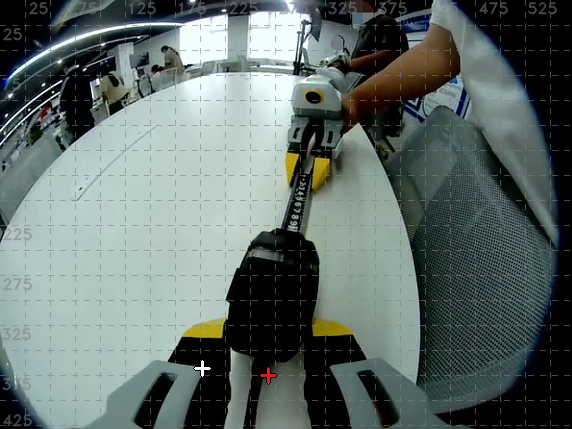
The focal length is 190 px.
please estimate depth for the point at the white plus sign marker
55 millimeters
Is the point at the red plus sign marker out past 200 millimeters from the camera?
No
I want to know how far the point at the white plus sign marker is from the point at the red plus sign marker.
96 millimeters
